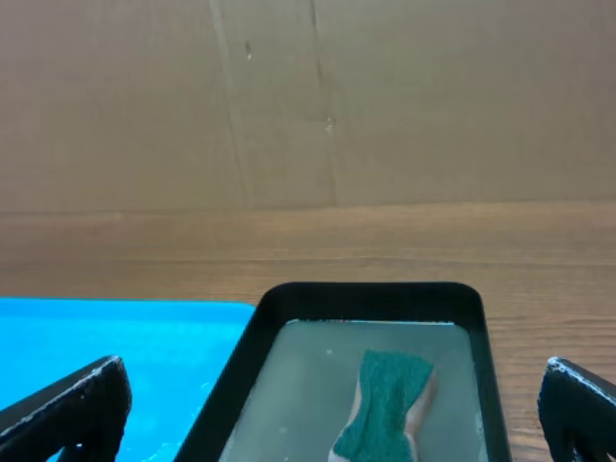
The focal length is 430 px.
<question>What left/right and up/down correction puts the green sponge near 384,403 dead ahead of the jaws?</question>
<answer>right 1.3 inches, then down 6.0 inches</answer>
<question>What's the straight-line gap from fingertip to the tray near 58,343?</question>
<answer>17.2 inches</answer>
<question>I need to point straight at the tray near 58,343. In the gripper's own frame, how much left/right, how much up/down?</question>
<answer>left 10.8 inches, then down 8.5 inches</answer>
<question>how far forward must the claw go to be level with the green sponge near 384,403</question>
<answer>5.3 inches</answer>
